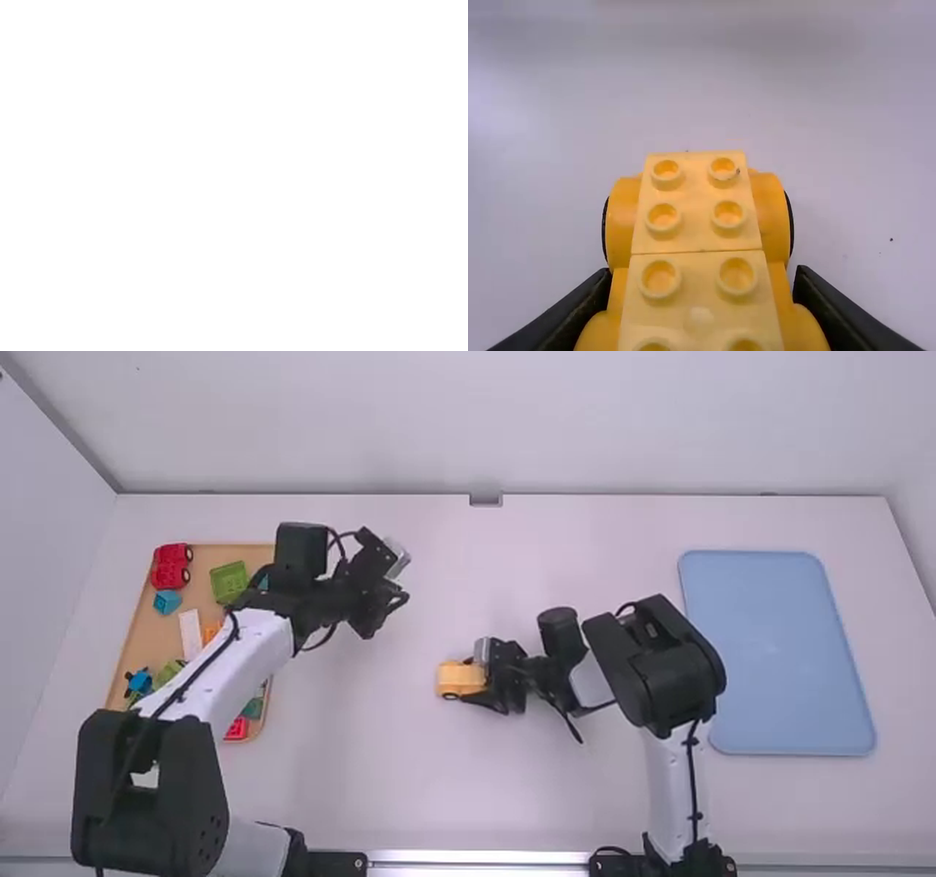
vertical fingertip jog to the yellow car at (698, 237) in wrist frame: Up: 30 millimeters.
